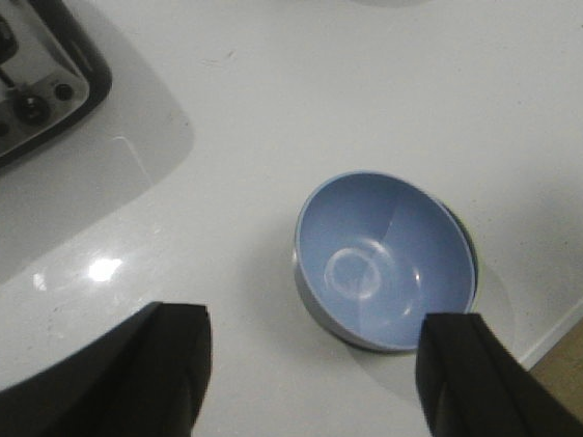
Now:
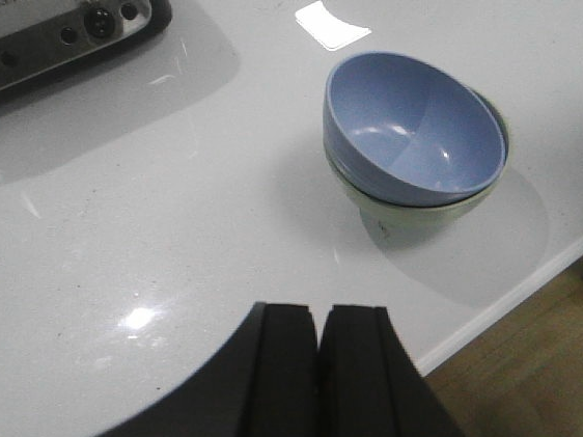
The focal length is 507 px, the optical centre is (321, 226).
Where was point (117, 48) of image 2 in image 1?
[56, 129]
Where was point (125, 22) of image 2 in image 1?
[60, 104]
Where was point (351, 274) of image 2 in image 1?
[328, 396]
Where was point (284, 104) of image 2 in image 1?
[246, 188]
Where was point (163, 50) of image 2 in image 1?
[107, 119]
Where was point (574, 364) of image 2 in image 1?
hidden
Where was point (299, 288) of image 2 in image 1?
[278, 414]
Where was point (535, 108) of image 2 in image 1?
[501, 186]
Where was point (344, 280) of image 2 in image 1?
[322, 403]
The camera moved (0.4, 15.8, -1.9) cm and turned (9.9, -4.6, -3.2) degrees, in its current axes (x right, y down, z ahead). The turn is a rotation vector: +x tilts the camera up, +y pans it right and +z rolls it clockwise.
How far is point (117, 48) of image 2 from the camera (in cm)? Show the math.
Same point in image 1: (56, 129)
Lens distortion: small
Without the rotation = (56, 129) rotated by (-9.9, 4.6, 3.2) degrees = (113, 207)
Disparity in y = 207 - 48 = 159 px
Pixels from centre = 207 - 226 = -19 px
Depth = (focal length * move down - pixels from centre * move ahead) / disparity = (507 * 15.8 - (-19) * (-1.9)) / 159 = (8010.6 - 36.1) / 159 = 7974.5 / 159 = 50.2 cm
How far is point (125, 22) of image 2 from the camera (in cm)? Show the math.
Same point in image 1: (60, 104)
Lens distortion: small
Without the rotation = (60, 104) rotated by (-9.9, 4.6, 3.2) degrees = (120, 184)
Disparity in y = 184 - 22 = 162 px
Pixels from centre = 184 - 226 = -42 px
Depth = (focal length * move down - pixels from centre * move ahead) / disparity = (507 * 15.8 - (-42) * (-1.9)) / 162 = (8010.6 - 79.8) / 162 = 7930.8 / 162 = 49.0 cm
